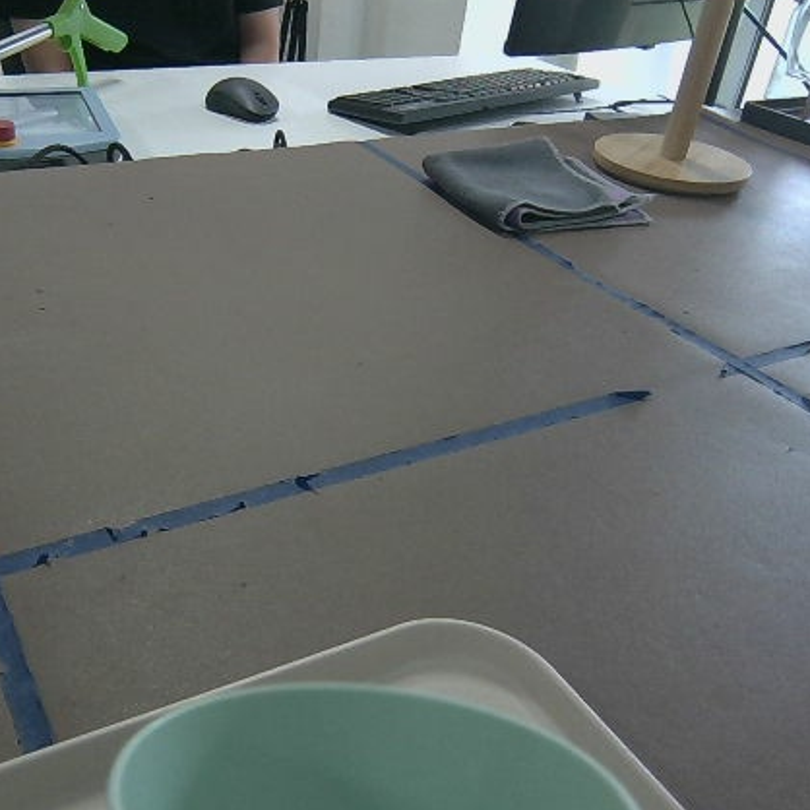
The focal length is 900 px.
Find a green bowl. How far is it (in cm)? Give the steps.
Position in the image: (324, 778)
Opposite edges: (111, 778), (611, 778)
Size in pixels = 611 - 111 = 500 px
True size ~ 11.0 cm
Distance = focal length * true size / size in pixels = 900 * 11.0 / 500 = 19.8 cm
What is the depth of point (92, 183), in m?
0.631
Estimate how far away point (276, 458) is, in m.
0.379
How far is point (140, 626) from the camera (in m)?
0.296
